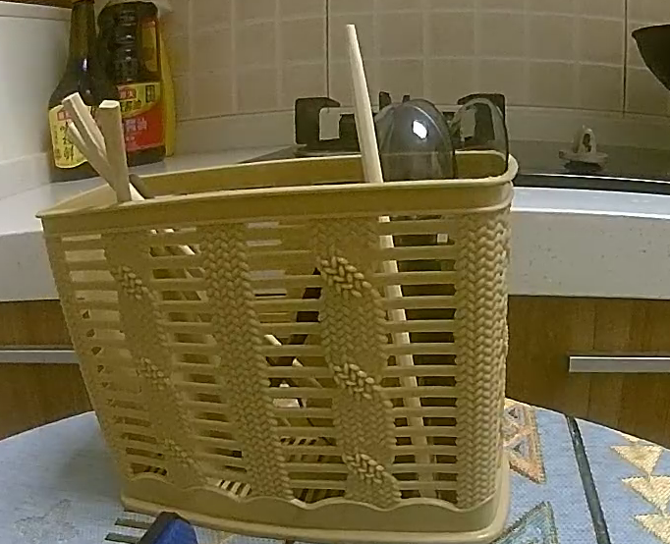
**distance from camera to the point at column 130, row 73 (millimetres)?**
798

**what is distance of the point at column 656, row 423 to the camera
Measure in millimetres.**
350

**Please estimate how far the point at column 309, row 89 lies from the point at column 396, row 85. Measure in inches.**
5.2

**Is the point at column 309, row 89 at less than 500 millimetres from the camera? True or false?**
false

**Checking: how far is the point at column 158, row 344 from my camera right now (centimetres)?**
22.7

